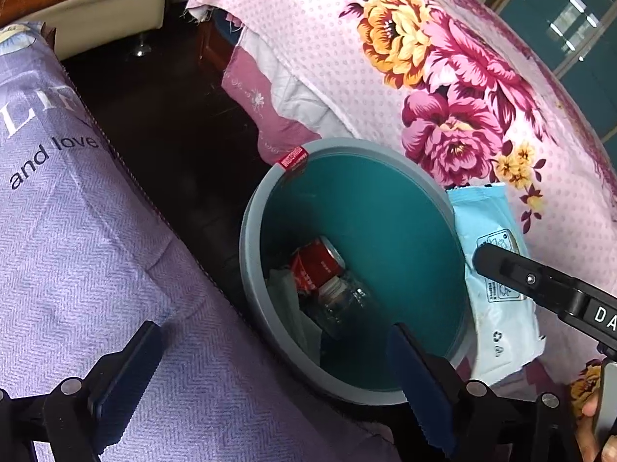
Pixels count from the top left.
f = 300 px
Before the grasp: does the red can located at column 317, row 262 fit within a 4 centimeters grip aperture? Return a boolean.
False
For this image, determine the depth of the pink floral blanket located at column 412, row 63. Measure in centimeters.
26.3 centimeters.
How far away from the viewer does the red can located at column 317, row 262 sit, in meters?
0.381 meters.
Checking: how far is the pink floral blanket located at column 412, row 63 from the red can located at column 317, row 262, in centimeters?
27.1 centimeters.
